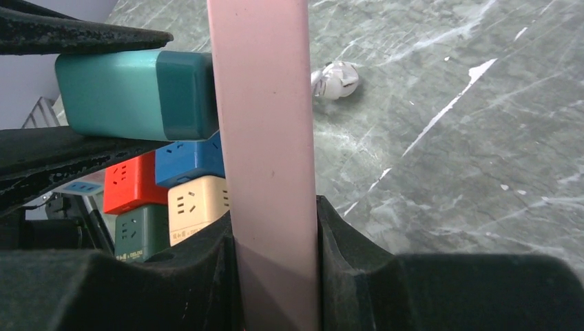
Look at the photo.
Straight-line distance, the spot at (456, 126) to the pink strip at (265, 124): 20.4cm.
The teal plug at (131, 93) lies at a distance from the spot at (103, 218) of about 41.4cm.
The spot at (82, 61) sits 7.4cm from the camera.
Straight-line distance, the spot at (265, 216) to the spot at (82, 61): 6.2cm.
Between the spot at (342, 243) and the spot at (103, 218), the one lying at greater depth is the spot at (103, 218).
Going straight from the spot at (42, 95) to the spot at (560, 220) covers 74.8cm.
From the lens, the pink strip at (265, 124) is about 8.3cm away.
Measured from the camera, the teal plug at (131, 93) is 7.5cm away.
